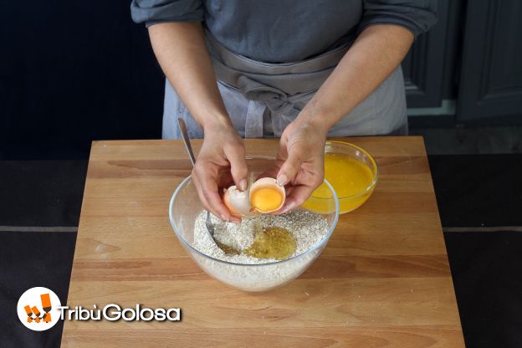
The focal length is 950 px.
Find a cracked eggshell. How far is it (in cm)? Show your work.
Pixel: (269, 185)
Edge pixels: (254, 182), (284, 202)
Size in pixels = sqrt((284 - 254)^2 + (202 - 182)^2) = 36 px
True size: about 4.5 cm
Depth = focal length * true size / size in pixels = 950 * 4.5 / 36 = 118.8 cm
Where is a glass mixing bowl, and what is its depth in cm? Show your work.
Pixel: (232, 270)
Edge pixels: (171, 218), (313, 260)
Size in pixels = sqrt((313 - 171)^2 + (260 - 218)^2) = 148 px
True size: about 18.2 cm
Depth = focal length * true size / size in pixels = 950 * 18.2 / 148 = 116.8 cm
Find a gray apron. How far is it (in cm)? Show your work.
Pixel: (286, 96)
Edge pixels: (166, 91), (405, 101)
Size in pixels = sqrt((405 - 166)^2 + (101 - 91)^2) = 239 px
True size: about 38.3 cm
Depth = focal length * true size / size in pixels = 950 * 38.3 / 239 = 152.2 cm
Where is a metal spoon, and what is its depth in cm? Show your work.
Pixel: (192, 161)
Edge pixels: (179, 117), (226, 253)
Size in pixels = sqrt((226 - 179)^2 + (253 - 117)^2) = 144 px
True size: about 19.2 cm
Depth = focal length * true size / size in pixels = 950 * 19.2 / 144 = 126.7 cm
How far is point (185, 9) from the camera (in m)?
1.42
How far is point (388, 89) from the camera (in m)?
1.57
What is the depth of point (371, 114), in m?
1.54
